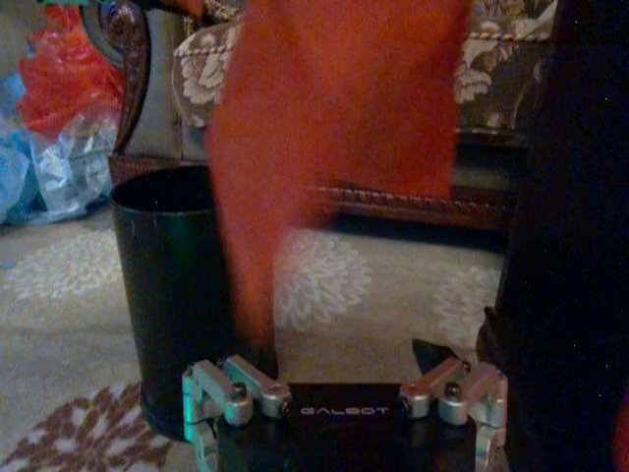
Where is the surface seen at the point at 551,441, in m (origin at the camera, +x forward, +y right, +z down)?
(0.370, 0.273, 0.173)

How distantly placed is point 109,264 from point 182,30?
0.55 meters

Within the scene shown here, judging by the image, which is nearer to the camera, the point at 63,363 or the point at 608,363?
the point at 608,363

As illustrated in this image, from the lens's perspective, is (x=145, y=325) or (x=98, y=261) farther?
(x=98, y=261)

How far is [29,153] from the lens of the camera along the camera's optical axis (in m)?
1.02

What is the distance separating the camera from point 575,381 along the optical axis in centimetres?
43.7

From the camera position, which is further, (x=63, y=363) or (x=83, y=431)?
(x=63, y=363)

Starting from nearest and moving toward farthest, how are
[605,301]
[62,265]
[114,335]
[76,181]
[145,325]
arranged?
[145,325]
[605,301]
[114,335]
[62,265]
[76,181]

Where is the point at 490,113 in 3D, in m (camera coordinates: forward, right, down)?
(0.734, 0.401, -0.225)

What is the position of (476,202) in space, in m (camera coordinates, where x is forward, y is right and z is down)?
(0.871, 0.434, -0.084)

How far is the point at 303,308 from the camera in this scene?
73.0 cm

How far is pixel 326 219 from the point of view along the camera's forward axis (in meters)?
1.11

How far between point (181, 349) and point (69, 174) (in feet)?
3.00

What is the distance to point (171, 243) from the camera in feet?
1.25

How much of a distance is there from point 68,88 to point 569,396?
1442mm

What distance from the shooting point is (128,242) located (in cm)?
39.0

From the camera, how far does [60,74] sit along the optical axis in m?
1.06

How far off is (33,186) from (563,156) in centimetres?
139.6

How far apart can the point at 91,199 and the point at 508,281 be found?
1222 mm

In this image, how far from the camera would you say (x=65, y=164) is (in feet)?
3.37

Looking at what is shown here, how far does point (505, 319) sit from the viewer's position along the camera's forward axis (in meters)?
0.56

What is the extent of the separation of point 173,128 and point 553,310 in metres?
1.03

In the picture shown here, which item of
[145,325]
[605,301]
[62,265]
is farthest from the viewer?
[62,265]
